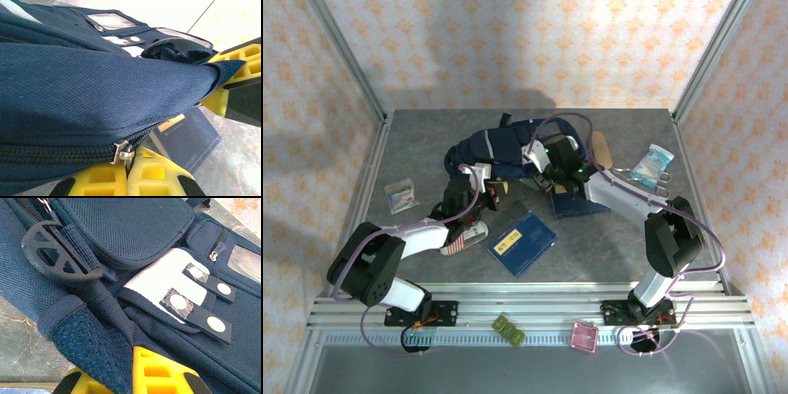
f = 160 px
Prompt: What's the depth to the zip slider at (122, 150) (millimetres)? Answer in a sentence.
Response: Measured from the camera, the zip slider at (122, 150) is 71 mm away.

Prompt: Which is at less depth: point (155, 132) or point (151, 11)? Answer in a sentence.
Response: Of point (155, 132) and point (151, 11), the lower depth value goes to point (155, 132).

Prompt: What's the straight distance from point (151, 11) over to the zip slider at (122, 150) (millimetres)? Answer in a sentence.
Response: The distance separating point (151, 11) and the zip slider at (122, 150) is roughly 611 mm.

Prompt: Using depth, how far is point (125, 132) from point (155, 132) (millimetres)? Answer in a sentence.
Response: The distance of point (125, 132) from point (155, 132) is about 216 mm.

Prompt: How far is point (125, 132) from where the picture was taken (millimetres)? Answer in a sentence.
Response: From where the picture was taken, point (125, 132) is about 73 mm away.

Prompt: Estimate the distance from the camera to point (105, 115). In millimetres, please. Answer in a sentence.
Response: The picture puts point (105, 115) at a depth of 66 mm.

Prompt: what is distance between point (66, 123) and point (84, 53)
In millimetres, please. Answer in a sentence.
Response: The real-world distance between point (66, 123) and point (84, 53) is approximately 29 mm.

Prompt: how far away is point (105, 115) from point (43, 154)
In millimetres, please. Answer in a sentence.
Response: The 3D distance between point (43, 154) and point (105, 115) comes to 28 mm.

